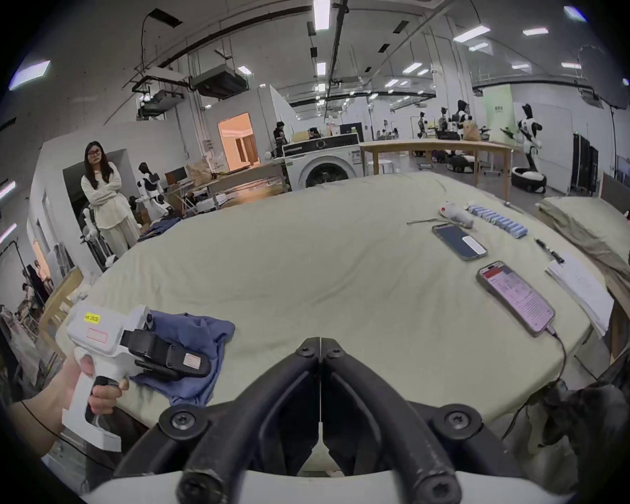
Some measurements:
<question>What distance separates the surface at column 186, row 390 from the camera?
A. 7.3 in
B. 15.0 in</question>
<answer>A.</answer>
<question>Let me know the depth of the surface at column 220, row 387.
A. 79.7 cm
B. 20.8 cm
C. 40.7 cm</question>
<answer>B.</answer>
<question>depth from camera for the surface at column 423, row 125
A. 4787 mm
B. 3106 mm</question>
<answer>A.</answer>
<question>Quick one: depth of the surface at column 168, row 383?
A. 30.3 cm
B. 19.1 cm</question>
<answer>B.</answer>
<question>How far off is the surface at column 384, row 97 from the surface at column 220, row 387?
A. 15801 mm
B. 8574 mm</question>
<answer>B.</answer>
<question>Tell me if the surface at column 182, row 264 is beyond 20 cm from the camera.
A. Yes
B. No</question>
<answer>A.</answer>
